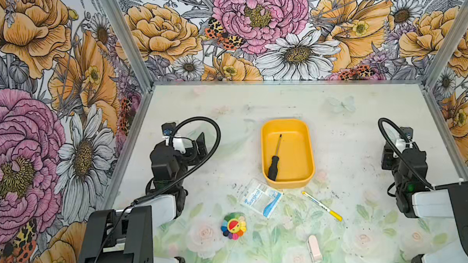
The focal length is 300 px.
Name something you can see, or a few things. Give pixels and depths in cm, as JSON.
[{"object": "pink eraser block", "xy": [316, 253], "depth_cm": 79.1}, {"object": "colourful round toy", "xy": [234, 225], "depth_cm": 84.9}, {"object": "white yellow pen", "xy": [334, 214], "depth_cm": 88.6}, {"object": "clear plastic packet blue", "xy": [260, 197], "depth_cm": 91.4}]
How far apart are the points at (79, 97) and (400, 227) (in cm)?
100.5
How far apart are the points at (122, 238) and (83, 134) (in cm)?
50.5
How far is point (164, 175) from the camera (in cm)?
69.2
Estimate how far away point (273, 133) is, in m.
1.07
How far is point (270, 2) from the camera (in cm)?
100.7
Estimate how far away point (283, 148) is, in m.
1.05
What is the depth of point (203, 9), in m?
1.02
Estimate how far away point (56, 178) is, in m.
0.76
